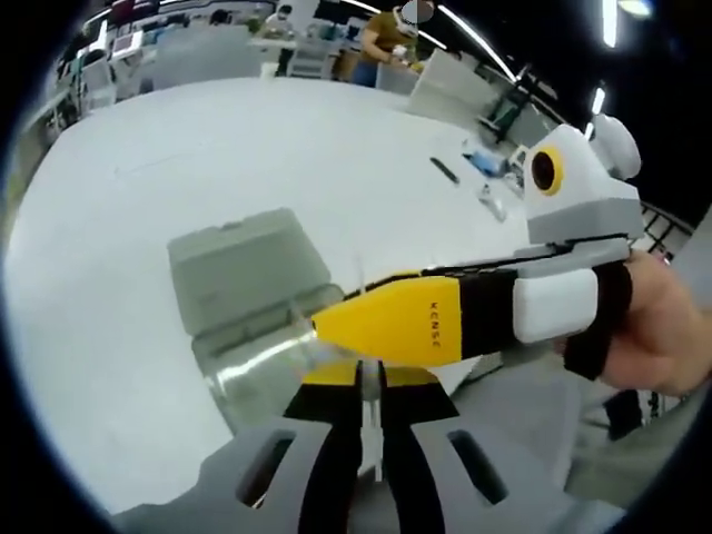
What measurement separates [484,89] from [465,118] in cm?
25.6

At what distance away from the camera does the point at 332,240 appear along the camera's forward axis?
0.339 metres

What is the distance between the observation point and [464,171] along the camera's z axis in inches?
28.85

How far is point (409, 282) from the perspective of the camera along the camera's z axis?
0.070m

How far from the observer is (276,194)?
1.155 ft

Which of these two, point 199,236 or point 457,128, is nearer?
point 199,236

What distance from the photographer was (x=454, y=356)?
0.064 meters

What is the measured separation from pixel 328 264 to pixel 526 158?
0.853ft

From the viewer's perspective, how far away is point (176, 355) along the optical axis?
0.172 metres

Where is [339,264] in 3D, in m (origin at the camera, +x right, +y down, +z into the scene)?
(-0.036, 0.006, 0.321)

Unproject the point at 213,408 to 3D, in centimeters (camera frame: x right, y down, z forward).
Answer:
(-15.1, 14.7, 16.0)

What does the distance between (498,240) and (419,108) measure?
797 millimetres

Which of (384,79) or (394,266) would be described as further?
(384,79)

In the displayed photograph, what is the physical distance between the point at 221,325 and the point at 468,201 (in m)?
0.626

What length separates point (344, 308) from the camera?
75 mm

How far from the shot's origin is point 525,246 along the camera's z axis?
602 mm

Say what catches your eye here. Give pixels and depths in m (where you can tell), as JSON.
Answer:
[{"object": "table", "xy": [166, 134]}, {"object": "grey fixture", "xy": [250, 284], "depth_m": 0.231}]

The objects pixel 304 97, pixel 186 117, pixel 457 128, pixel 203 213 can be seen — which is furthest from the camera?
pixel 457 128
